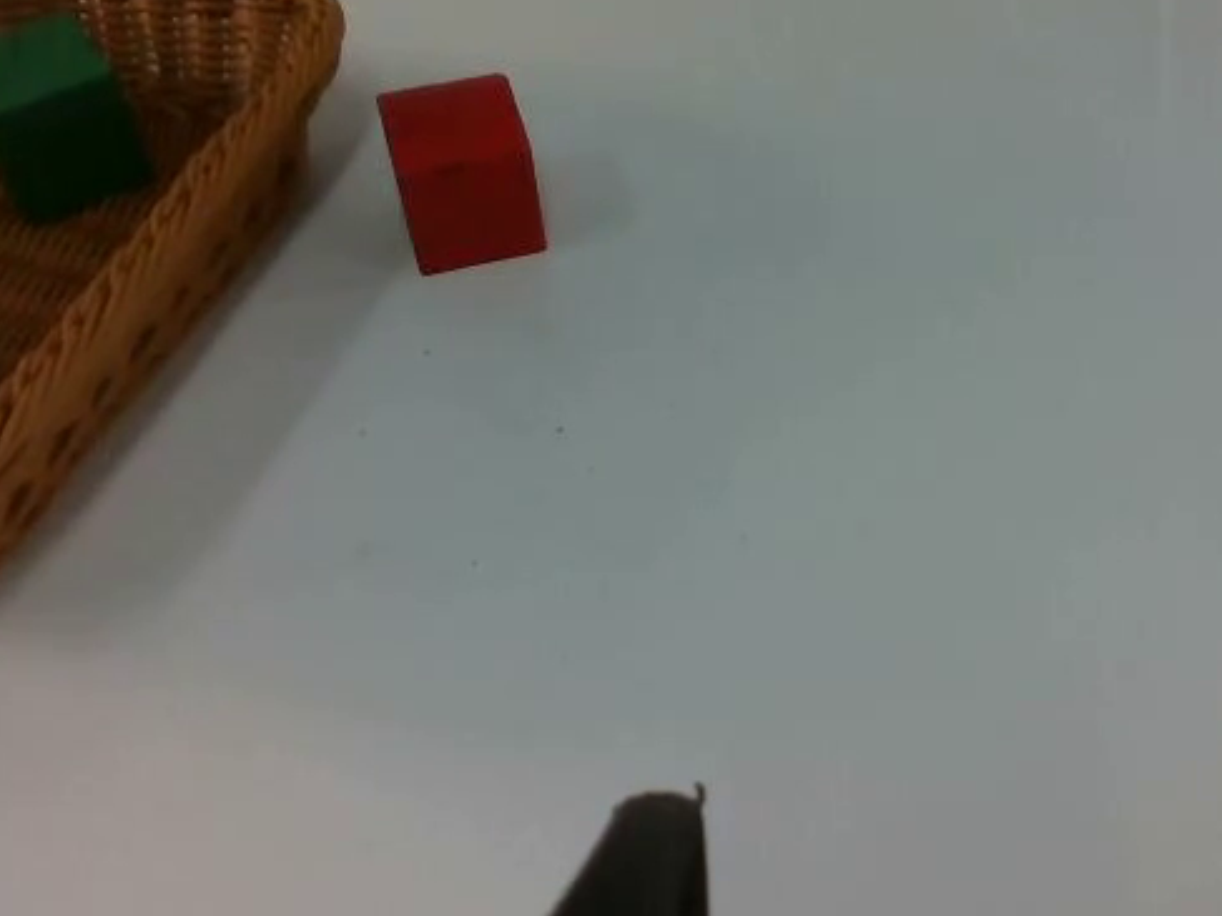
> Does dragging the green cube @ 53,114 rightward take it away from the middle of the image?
no
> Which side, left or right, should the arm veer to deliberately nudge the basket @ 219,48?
left
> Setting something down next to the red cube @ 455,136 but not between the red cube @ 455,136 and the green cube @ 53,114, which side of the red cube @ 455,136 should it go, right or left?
right
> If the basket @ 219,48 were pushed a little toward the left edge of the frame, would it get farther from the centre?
yes
